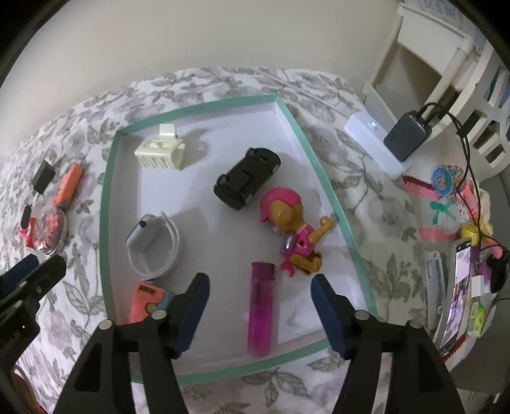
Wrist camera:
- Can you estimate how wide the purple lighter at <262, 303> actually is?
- Looks like 21 mm.
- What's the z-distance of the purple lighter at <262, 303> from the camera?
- 160 mm.
